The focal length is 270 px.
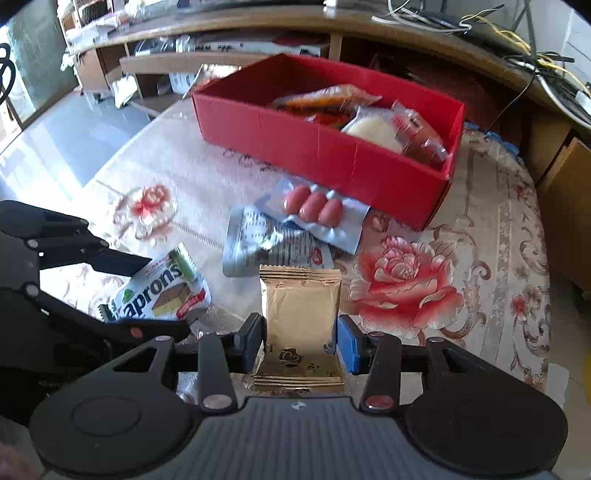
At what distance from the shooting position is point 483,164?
0.964 feet

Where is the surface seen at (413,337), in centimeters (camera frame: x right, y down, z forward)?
(8.8, 6.2, 19.0)

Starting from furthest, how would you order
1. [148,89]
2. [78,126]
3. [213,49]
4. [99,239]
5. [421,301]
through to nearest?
[78,126]
[148,89]
[213,49]
[421,301]
[99,239]

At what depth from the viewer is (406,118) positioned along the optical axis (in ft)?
0.786

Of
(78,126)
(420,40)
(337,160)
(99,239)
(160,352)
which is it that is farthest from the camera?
(78,126)

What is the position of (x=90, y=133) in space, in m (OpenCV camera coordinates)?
(-1.096, -0.653, 1.037)

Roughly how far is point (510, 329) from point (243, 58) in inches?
21.79

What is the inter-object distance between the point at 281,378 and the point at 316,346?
2.3 cm

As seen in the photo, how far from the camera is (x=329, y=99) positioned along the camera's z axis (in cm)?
26.0

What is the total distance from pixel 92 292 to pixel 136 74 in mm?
843

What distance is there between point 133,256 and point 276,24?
1.314 ft

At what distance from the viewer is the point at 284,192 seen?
24.6cm

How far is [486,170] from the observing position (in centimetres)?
28.7

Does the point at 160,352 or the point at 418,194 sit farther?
the point at 418,194

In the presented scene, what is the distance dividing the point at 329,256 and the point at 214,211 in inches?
4.66

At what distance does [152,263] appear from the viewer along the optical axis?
0.180 m

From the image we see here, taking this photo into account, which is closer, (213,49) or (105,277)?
(105,277)

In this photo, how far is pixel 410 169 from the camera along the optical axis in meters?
0.192

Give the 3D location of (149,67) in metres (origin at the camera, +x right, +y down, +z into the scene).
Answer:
(-0.400, -0.511, 0.529)

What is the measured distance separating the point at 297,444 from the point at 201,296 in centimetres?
13.7

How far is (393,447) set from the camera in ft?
0.139

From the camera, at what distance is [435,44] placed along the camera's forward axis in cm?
25.8

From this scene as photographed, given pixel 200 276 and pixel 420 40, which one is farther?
pixel 420 40
